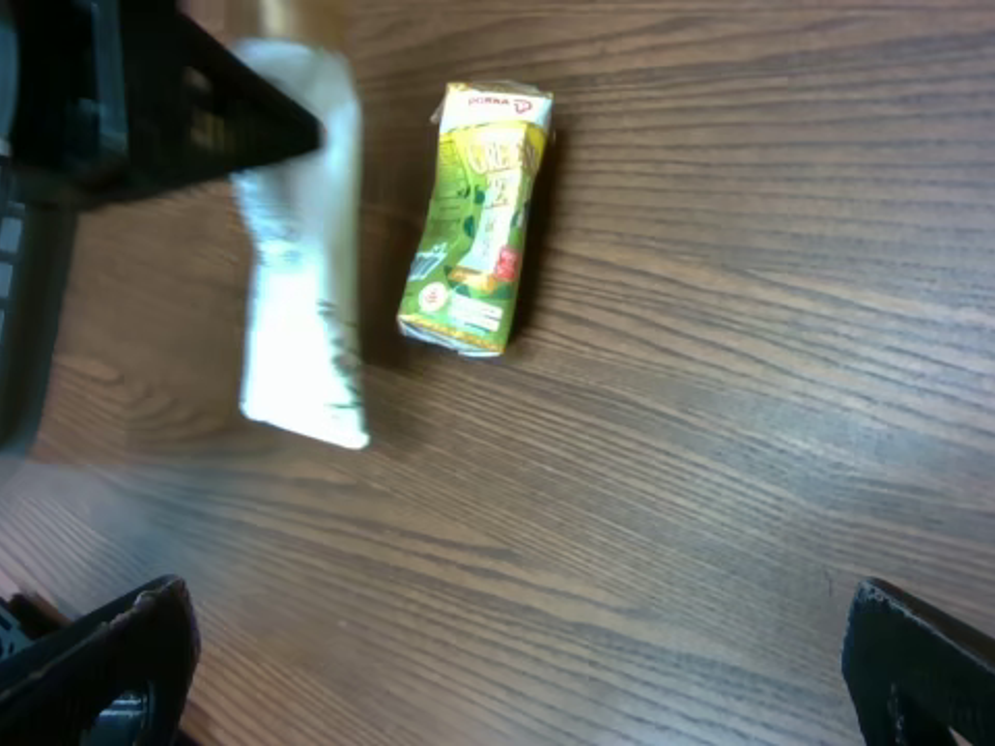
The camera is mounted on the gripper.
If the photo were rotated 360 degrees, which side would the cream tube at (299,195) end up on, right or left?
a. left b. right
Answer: a.
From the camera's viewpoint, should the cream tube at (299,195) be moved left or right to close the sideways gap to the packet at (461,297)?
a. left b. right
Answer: b.
